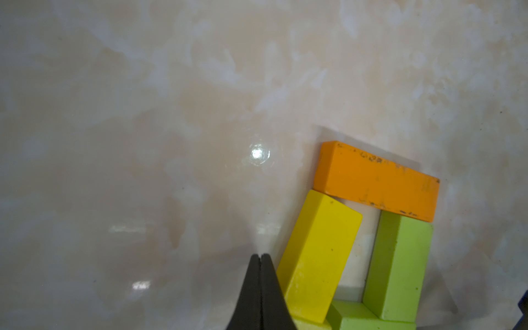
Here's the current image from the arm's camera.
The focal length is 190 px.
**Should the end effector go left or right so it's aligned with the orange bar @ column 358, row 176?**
Right.

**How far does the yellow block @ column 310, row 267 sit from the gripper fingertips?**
2.6 cm.

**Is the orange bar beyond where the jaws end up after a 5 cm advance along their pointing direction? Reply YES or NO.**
NO.

